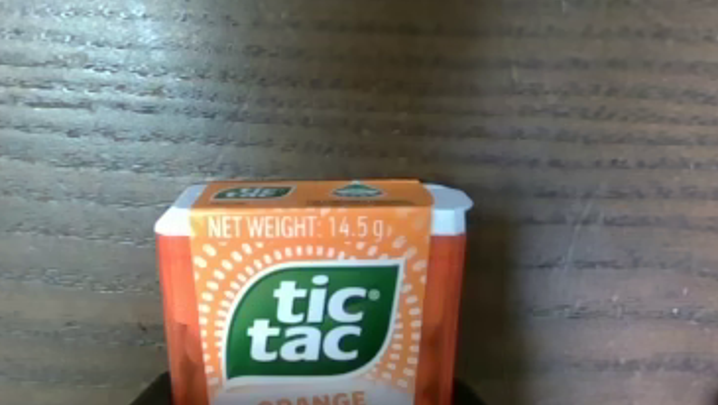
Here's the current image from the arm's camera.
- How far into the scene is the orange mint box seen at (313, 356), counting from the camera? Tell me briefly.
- Close to 0.073 m.
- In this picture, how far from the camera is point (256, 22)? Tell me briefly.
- It's roughly 0.085 m from the lens.
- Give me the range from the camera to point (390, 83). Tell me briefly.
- Depth: 0.089 m.
